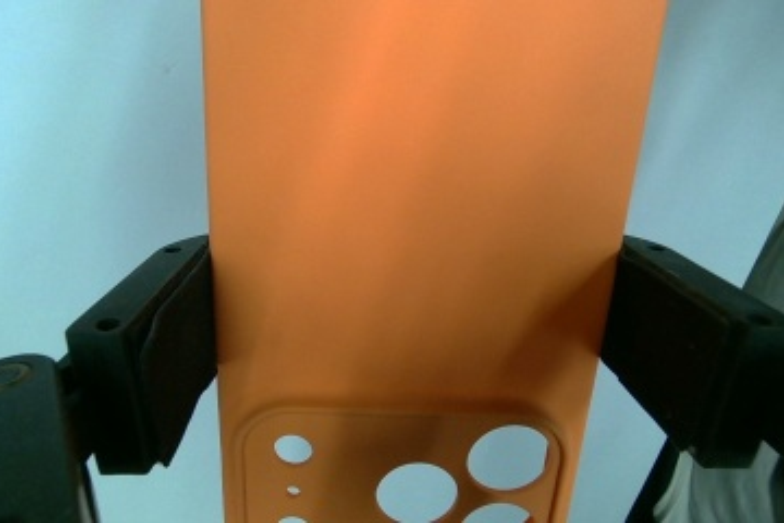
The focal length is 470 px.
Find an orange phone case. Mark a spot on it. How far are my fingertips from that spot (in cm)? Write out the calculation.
Where the fingertips would meet: at (420, 270), depth: about 11.2 cm
Orange phone case: at (425, 123), depth: about 7.5 cm
Forward = object depth - fingertip depth = 7.5 - 11.2 = -3.7 cm
Right of the fingertips: about -0.2 cm
Down from the fingertips: about -2.4 cm
Straight-line distance = sqrt(forward^2 + right^2 + down^2) = sqrt((-3.7)^2 + (-0.2)^2 + (-2.4)^2) = 4.4 cm
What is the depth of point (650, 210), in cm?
20.6
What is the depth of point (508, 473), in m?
0.221
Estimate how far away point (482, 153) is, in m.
0.077
